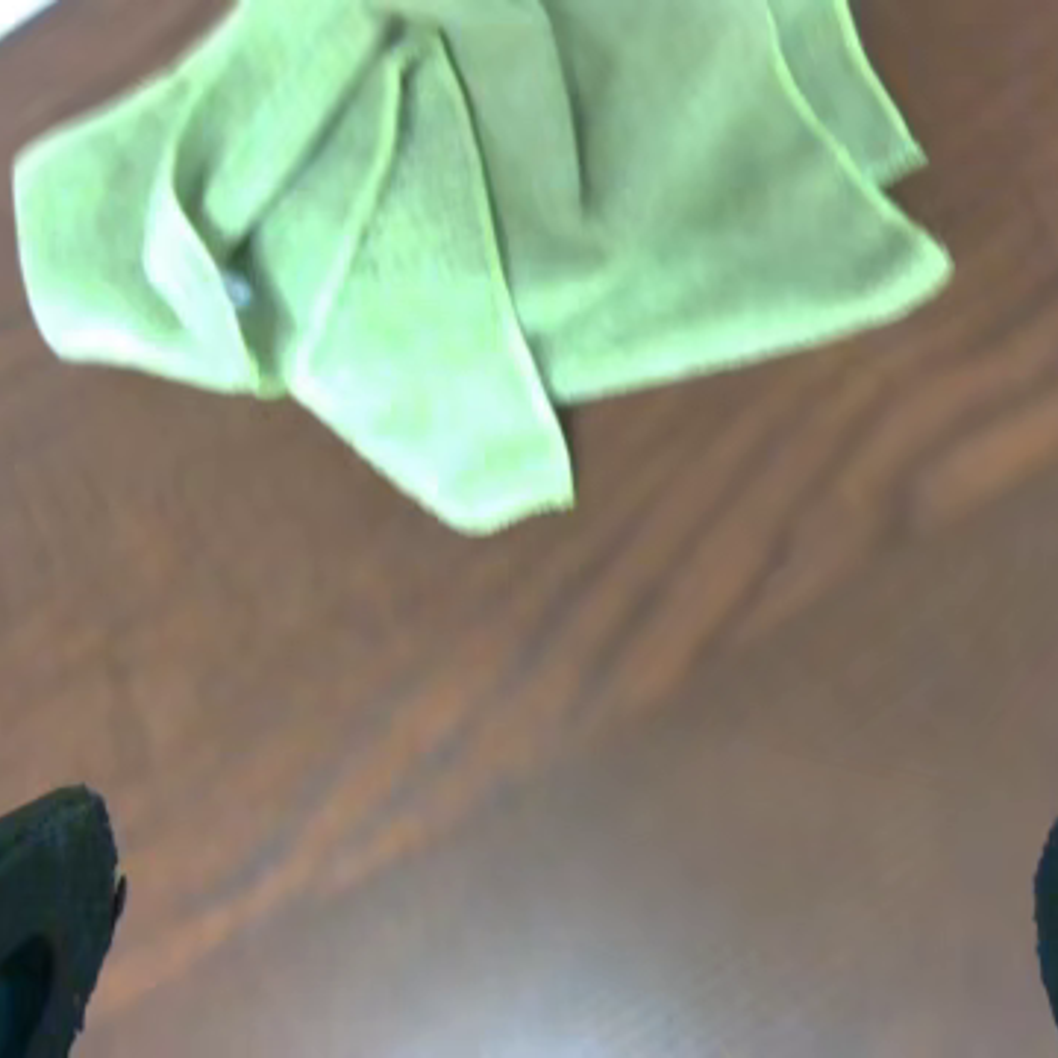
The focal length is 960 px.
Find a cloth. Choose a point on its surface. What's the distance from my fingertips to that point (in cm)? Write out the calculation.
Where the fingertips would meet: pixel (568, 875), depth ≈ 9.5 cm
Cloth: pixel (445, 216), depth ≈ 30.1 cm
Ahead = object depth − fingertip depth = 30.1 − 9.5 = 20.6 cm
Right of the fingertips ≈ -3.9 cm
Down from the fingertips ≈ -13.3 cm
Straight-line distance = √(ahead² + right² + down²) = √(20.6² + (-3.9)² + (-13.3)²) = 24.8 cm
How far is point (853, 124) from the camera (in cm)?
29.5
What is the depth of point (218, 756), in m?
0.32
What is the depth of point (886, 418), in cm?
29.7
